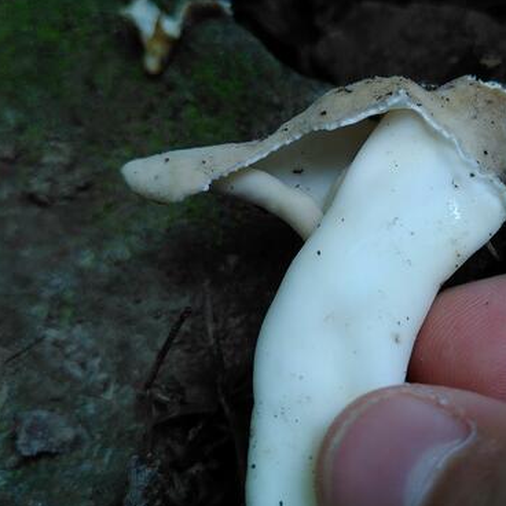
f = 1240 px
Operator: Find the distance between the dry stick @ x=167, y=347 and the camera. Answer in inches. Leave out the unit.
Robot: 5.4
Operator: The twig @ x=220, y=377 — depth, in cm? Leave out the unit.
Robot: 14.0
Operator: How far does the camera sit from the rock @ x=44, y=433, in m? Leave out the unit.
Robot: 0.134
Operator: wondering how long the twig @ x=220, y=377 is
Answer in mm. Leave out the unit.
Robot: 23
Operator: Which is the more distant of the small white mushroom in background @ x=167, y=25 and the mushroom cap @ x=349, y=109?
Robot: small white mushroom in background
